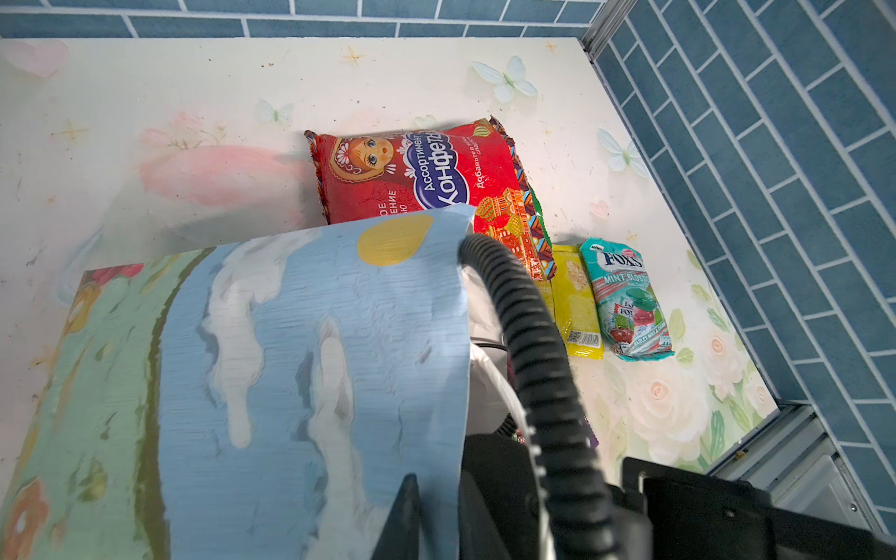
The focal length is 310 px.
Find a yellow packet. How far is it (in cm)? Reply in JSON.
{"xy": [570, 286], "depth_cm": 39.7}
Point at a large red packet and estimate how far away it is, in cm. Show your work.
Location: (381, 176)
Endpoints: (324, 212), (534, 197)
Size in the image = √((534 - 324)² + (212 - 197)²) = 211 px
Actual size ≈ 23.0 cm
Distance = focal length × actual size / size in the image = 310 × 23.0 / 211 = 33.8 cm
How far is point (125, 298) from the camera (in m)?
0.16
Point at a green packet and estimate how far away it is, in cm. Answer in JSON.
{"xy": [633, 321], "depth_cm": 38.9}
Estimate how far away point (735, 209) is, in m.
0.51
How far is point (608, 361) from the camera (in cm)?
42.0
